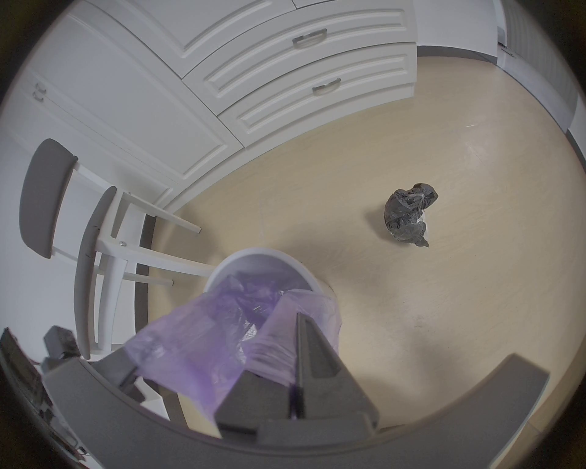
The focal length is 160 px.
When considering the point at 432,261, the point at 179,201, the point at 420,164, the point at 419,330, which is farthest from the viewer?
the point at 179,201

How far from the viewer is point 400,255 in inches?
13.64

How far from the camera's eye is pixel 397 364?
0.266m

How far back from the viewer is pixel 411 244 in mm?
342

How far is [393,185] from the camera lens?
40.3cm

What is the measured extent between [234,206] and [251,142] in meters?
0.282

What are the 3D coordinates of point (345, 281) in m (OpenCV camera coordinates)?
(0.133, 0.119, 0.384)

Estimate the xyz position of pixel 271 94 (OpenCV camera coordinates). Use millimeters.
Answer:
(-76, -482, 430)

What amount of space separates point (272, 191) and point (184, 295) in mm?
613

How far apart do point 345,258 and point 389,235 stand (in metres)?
0.131

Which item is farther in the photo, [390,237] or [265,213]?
[265,213]

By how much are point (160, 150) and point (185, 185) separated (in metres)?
0.239

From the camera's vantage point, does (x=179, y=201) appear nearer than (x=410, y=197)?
No

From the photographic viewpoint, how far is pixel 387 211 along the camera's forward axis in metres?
0.275

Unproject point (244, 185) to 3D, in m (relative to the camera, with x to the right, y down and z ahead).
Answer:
(-0.212, -0.214, 0.658)

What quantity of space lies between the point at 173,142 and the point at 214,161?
197 millimetres

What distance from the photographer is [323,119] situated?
56.6cm

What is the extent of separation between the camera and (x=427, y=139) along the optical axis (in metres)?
0.390

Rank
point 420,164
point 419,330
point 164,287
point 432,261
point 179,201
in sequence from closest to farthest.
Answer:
point 419,330, point 432,261, point 420,164, point 164,287, point 179,201

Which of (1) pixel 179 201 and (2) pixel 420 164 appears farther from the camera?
(1) pixel 179 201

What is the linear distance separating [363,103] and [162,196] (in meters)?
1.100

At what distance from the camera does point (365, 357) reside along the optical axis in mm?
303

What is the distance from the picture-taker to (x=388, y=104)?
0.494 metres
